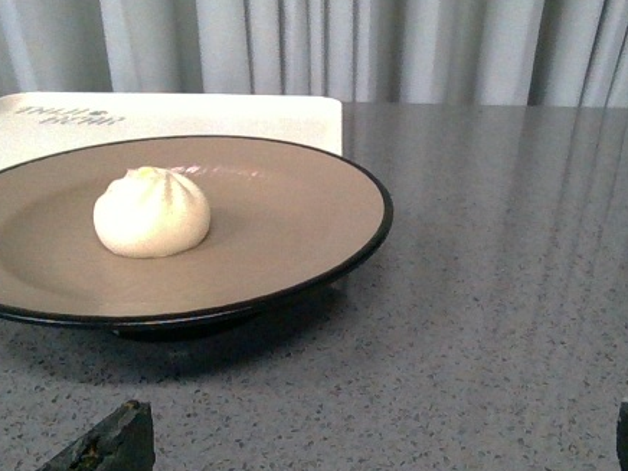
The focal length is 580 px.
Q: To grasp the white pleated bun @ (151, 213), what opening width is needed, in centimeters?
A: 5.7 centimeters
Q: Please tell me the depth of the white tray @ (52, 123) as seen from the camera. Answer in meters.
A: Close to 0.588 meters.
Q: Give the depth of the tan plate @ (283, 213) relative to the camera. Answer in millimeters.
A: 329 millimeters, roughly.
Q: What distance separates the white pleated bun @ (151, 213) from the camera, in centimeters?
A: Roughly 27.3 centimeters from the viewpoint.
